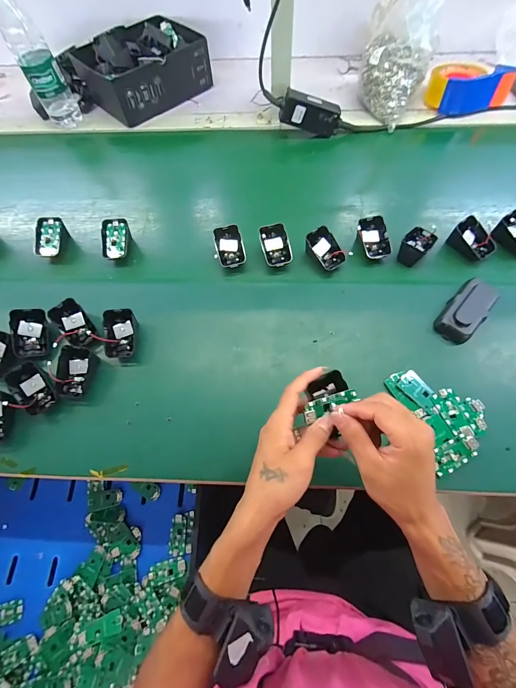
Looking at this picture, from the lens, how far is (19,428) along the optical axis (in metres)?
0.434

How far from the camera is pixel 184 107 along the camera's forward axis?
0.726 m

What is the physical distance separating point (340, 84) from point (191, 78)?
343mm

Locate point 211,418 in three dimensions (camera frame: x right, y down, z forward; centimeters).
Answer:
(-6.3, 10.2, 43.3)

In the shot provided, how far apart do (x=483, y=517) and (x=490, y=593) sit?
88.9 centimetres

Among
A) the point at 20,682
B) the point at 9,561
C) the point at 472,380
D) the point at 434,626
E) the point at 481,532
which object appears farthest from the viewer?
the point at 481,532

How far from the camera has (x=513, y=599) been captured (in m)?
0.911

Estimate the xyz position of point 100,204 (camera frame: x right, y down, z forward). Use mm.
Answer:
(-303, -267, 611)

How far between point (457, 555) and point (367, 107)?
0.799 meters

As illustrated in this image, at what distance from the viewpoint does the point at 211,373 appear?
1.512ft

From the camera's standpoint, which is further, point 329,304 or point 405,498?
point 329,304

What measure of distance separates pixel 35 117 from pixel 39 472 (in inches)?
31.12

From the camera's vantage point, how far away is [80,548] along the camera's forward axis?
576mm

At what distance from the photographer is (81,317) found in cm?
48.0

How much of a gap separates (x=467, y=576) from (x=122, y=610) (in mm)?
526

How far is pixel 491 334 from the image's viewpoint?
1.500ft

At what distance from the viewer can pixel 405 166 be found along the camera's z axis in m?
0.747

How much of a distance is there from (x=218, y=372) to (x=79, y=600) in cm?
47.2

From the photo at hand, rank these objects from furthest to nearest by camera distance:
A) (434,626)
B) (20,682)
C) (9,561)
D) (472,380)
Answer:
(9,561), (20,682), (472,380), (434,626)

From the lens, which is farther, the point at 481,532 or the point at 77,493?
the point at 481,532

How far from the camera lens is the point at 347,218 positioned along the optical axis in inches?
31.51

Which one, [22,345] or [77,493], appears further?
[77,493]

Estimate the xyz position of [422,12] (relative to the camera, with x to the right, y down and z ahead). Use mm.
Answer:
(265, -535, 512)
